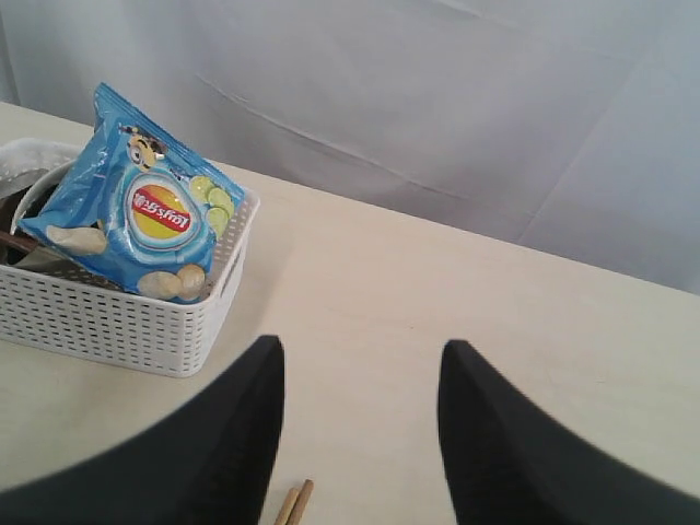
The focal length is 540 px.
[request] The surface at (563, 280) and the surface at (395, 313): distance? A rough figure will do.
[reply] 208 mm
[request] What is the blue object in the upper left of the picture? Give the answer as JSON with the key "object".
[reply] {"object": "bag of chips"}
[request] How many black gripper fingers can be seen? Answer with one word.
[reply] Two
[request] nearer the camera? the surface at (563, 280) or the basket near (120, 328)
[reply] the basket near (120, 328)
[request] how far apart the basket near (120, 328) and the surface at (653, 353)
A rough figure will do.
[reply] 480 mm
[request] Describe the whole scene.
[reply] A light wooden-looking table stands in front of a pale grey backdrop, with a white basket on the left holding a blue bag of Lay's chips and some other items. Two black gripper fingers reach in from the bottom of the picture. Between them, at the bottom edge, the ends of two thin brown sticks can be seen.
